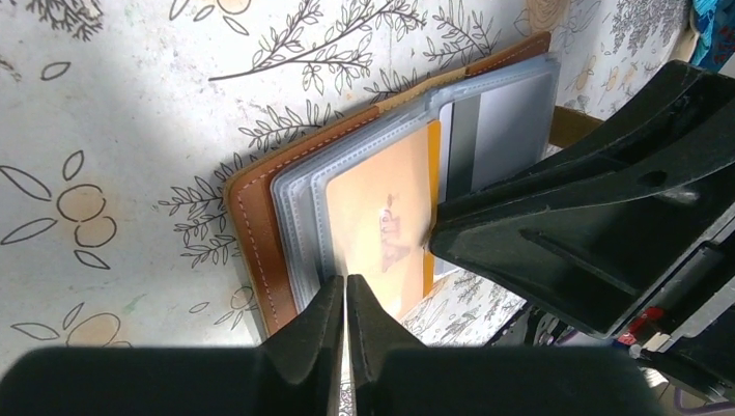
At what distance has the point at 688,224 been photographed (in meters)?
0.156

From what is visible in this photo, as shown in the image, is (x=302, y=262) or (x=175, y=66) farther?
(x=302, y=262)

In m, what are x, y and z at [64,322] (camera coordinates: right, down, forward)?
(-0.073, 0.028, 0.104)

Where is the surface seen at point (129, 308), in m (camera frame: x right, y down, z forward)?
(-0.063, 0.027, 0.114)

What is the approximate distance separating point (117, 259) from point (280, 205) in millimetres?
44

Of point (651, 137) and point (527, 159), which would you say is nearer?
point (651, 137)

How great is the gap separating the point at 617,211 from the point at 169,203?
0.494 feet

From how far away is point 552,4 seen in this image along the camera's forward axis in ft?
0.659

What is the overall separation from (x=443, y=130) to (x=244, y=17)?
8.2 cm

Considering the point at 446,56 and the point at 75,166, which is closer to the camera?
the point at 75,166

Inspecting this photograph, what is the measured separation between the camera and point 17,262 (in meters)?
0.092

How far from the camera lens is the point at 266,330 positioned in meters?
0.147

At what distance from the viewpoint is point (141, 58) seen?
0.094 metres

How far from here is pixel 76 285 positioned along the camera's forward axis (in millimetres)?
102

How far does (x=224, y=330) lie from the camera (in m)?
0.142

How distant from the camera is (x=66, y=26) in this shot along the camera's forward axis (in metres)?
0.083

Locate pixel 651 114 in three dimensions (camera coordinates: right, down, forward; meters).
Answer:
(0.109, -0.036, 0.174)

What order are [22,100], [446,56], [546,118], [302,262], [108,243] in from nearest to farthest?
[22,100] < [108,243] < [302,262] < [446,56] < [546,118]

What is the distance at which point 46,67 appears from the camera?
8.3cm

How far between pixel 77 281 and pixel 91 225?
0.048 ft

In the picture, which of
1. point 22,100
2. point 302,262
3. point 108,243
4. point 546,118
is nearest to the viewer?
point 22,100

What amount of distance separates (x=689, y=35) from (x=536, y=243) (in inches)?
11.27

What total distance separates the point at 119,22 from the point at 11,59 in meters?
0.020
